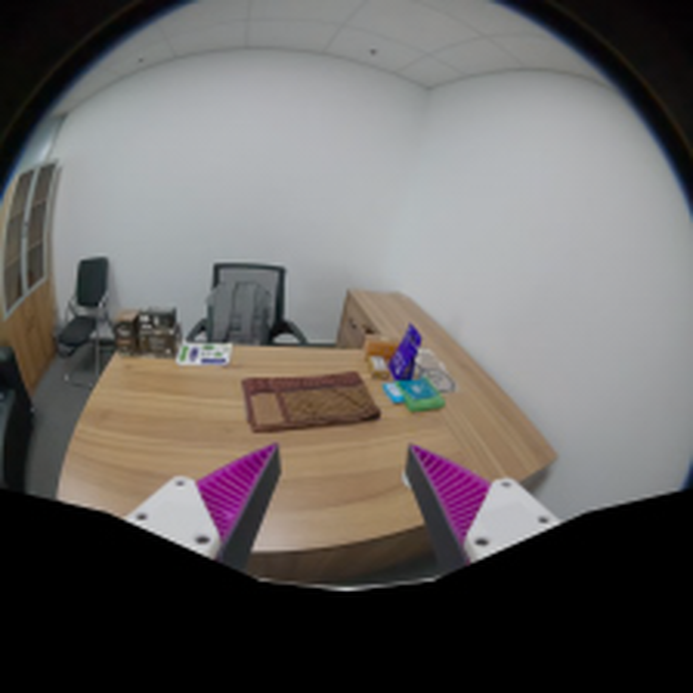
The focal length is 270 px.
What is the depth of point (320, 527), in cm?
45.0
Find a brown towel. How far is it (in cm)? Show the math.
Position in the image: (310, 400)
Edge pixels: (246, 406), (373, 398)
Apparent size = √((373 - 246)² + (406 - 398)²) = 127 px
True size ≈ 36.8 cm
Depth = focal length × true size / apparent size = 270 × 36.8 / 127 = 78.2 cm
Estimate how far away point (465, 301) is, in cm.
138.9
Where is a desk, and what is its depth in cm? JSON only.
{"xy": [156, 434], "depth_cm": 51.7}
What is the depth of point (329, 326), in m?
2.28
